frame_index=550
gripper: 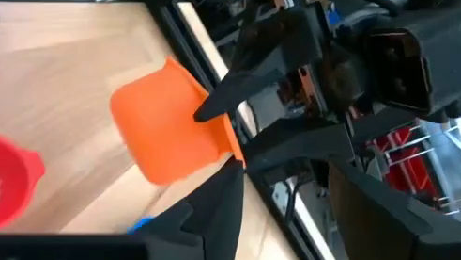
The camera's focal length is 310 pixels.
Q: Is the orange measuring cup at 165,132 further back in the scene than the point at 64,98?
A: no
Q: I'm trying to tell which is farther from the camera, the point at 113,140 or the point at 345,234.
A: The point at 113,140 is further.
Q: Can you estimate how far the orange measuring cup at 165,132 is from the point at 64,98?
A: ~174 millimetres
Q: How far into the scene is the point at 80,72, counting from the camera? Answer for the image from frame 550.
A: It's 308 millimetres away.
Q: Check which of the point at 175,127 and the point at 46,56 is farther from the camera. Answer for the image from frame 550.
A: The point at 46,56 is deeper.
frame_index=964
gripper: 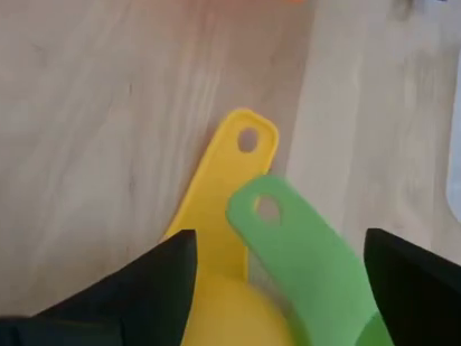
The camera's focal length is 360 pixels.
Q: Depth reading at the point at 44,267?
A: 111 millimetres or so.
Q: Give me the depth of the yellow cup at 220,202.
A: The yellow cup at 220,202 sits about 145 millimetres away.
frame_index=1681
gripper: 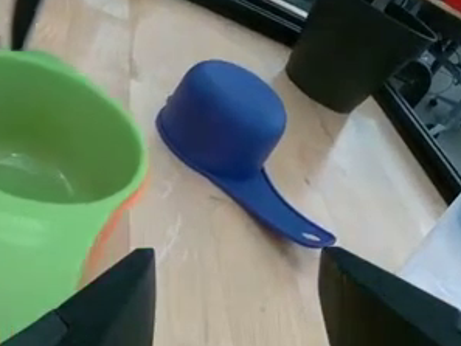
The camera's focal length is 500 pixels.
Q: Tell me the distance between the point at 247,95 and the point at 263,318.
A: Straight line: 127 millimetres.
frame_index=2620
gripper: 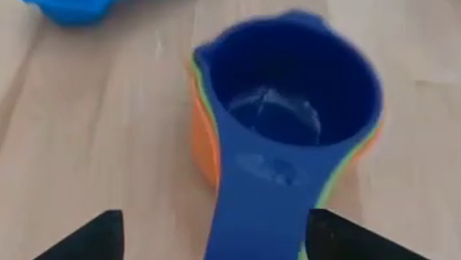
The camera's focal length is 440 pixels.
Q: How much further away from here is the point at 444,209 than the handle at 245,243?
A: About 87 millimetres.
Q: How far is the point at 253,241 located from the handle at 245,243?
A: It's about 3 millimetres.
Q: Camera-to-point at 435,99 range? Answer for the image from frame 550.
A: The depth is 128 millimetres.
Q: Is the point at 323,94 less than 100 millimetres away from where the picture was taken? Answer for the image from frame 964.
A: no
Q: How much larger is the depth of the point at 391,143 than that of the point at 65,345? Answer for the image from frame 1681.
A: Approximately 428 millimetres.
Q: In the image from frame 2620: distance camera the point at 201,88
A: It's about 178 millimetres away.
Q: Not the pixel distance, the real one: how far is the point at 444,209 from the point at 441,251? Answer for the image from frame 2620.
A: Around 24 millimetres, point to point.
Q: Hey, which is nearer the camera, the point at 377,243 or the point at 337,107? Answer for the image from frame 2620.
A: The point at 377,243 sits closer.
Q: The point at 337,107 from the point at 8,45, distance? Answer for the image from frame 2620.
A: Just about 186 millimetres.
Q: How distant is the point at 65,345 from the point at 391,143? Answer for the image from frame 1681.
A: Around 464 millimetres, point to point.
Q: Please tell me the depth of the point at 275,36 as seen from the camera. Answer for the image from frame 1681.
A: Close to 546 millimetres.
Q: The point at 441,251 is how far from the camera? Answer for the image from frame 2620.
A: Depth: 216 millimetres.
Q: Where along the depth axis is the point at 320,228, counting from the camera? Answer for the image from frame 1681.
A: I'd say 288 millimetres.
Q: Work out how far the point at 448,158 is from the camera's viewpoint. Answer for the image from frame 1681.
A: Somewhere near 483 millimetres.
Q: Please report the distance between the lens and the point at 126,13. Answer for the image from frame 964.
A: Roughly 140 millimetres.
